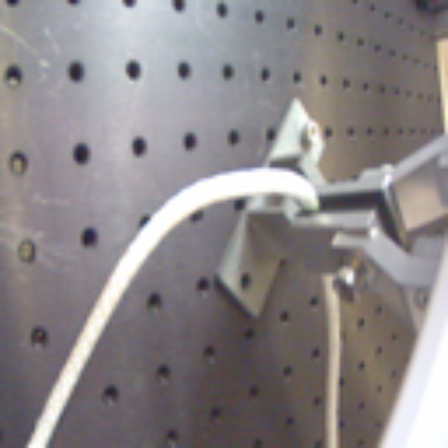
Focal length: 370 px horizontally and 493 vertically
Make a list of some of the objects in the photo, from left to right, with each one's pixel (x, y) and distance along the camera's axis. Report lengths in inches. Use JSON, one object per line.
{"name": "metal pegboard", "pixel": [106, 106], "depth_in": 5.3}
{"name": "gray metal bracket", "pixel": [250, 264], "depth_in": 6.9}

